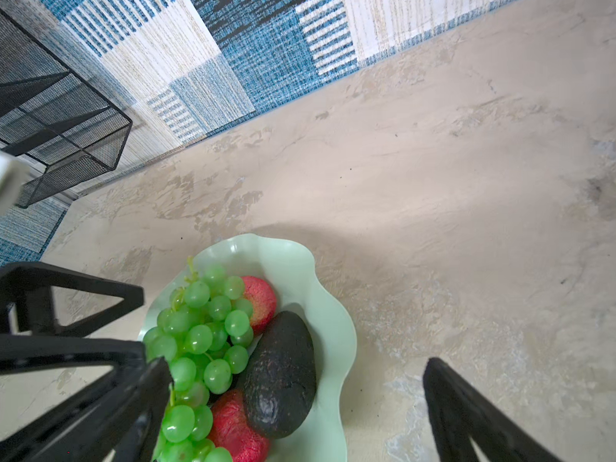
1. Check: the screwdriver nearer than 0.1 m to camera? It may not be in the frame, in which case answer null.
null
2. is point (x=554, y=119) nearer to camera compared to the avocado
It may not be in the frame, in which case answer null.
no
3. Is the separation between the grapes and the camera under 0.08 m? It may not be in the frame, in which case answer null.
no
